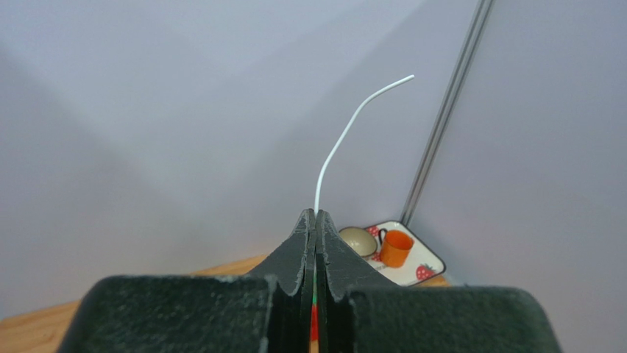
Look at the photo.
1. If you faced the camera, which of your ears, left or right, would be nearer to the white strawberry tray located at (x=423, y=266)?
Left
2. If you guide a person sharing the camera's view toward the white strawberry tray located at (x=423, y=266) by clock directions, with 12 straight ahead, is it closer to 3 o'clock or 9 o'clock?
3 o'clock
